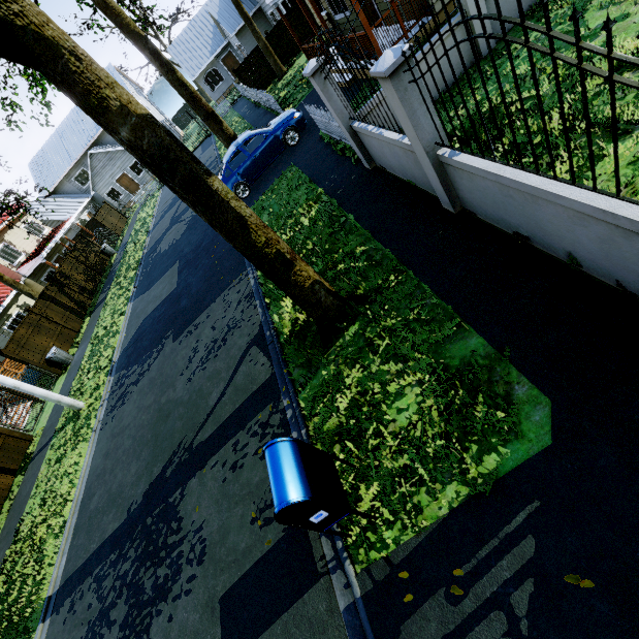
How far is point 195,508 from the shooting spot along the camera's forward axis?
5734mm

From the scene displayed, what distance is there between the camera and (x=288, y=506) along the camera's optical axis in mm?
2947

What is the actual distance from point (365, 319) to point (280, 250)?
1.78 metres

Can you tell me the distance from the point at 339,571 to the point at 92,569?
590 centimetres

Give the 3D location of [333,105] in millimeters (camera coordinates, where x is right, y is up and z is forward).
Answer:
(309, 4538, 6968)

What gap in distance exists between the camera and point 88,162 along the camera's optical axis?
112 ft

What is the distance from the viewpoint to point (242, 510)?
509cm

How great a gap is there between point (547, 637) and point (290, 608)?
2663 millimetres

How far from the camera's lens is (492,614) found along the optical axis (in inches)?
110

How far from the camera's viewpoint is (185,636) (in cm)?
455

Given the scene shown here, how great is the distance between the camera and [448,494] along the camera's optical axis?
344 centimetres

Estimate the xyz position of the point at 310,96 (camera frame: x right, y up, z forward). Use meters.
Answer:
(-0.41, 10.09, 14.85)

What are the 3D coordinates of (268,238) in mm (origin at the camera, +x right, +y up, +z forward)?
(-711, 1138, 4650)

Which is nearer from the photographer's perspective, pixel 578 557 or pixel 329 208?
pixel 578 557

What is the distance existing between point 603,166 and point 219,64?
42643mm

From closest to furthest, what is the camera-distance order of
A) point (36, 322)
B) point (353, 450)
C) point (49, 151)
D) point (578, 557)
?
point (578, 557)
point (353, 450)
point (36, 322)
point (49, 151)

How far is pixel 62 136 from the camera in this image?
37317 millimetres

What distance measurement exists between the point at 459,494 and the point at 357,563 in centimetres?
143

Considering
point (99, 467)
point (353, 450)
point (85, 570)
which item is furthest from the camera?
point (99, 467)

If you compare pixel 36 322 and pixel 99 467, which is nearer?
pixel 99 467

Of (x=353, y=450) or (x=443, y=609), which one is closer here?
(x=443, y=609)

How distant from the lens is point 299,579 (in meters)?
4.01

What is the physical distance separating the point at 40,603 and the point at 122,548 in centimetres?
264
